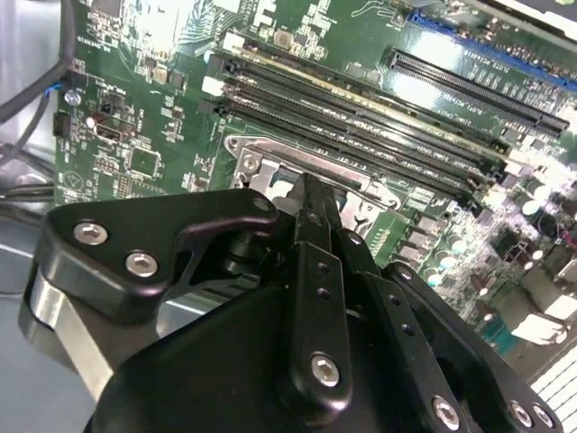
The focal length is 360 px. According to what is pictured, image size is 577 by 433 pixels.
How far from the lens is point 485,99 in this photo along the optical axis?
0.17 metres

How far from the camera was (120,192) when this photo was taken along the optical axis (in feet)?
0.71

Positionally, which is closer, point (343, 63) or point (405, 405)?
point (405, 405)

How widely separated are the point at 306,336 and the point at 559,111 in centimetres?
18.2

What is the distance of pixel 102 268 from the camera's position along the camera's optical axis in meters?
0.07

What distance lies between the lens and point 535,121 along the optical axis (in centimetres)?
16.6

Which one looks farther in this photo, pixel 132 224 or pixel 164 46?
pixel 164 46

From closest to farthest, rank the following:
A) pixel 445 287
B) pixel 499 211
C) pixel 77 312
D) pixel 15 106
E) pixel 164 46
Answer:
pixel 77 312, pixel 15 106, pixel 164 46, pixel 499 211, pixel 445 287

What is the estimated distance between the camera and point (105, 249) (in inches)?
2.71

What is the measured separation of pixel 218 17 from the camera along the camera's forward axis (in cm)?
16.6

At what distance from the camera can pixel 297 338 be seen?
6.7 cm

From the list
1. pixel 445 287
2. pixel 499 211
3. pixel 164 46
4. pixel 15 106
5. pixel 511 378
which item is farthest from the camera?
pixel 445 287

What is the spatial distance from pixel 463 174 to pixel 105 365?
0.18 m

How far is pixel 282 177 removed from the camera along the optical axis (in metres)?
0.20

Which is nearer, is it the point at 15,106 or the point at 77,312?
the point at 77,312

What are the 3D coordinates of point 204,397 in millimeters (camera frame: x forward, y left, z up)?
(56, 13, -29)

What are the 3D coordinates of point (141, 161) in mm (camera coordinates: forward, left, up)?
(205, 84, 30)

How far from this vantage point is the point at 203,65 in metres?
0.18

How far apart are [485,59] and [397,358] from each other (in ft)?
0.50

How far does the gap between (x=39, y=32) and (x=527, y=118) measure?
0.824 feet

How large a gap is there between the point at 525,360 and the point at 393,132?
166 millimetres

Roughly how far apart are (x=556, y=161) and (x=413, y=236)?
8.2cm

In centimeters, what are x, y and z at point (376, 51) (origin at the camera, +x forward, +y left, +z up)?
(16.7, -4.2, 7.6)
